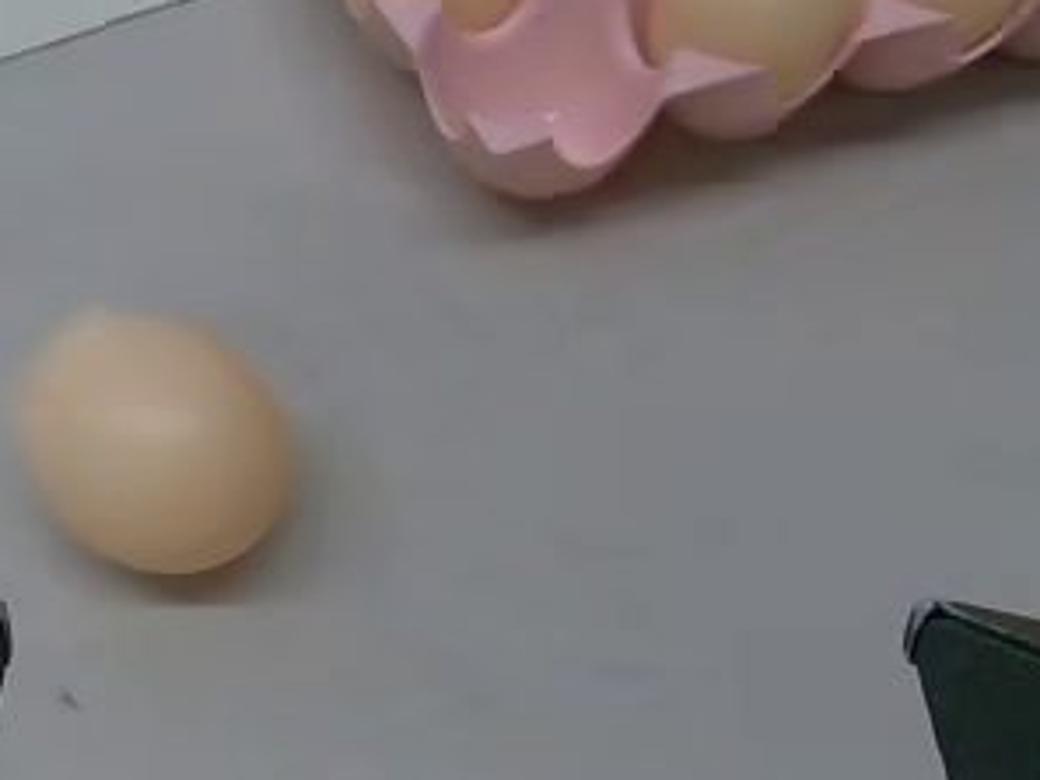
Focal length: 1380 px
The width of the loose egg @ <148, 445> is 4.8 centimeters.
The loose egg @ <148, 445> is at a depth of 21.0 centimeters.
